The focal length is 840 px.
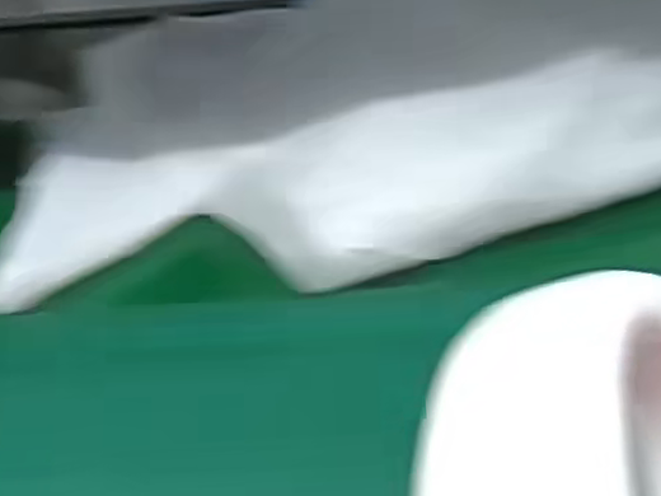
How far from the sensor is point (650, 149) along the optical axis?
54.6 cm

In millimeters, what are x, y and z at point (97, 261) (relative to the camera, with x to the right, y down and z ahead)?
(-151, 7, 549)

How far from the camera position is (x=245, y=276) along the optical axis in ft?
1.90

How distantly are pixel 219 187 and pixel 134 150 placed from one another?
65mm

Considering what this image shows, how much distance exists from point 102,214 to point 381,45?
22.5cm

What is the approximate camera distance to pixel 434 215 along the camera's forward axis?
1.832 ft

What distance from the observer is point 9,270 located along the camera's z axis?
0.53 meters

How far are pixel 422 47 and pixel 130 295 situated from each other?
10.26 inches

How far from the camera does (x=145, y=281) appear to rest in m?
0.57

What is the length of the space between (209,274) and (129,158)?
0.10 m

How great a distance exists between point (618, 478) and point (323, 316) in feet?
1.36

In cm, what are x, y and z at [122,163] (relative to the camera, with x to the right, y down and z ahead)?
(-14.3, -5.9, 57.5)

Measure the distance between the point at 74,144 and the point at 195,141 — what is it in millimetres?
82

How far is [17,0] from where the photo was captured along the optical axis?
80.04 inches

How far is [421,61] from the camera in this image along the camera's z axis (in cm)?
57.4

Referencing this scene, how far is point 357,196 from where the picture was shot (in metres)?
0.57

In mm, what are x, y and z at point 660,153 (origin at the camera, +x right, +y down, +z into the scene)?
(218, -63, 549)

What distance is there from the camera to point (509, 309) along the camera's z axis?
0.22 m
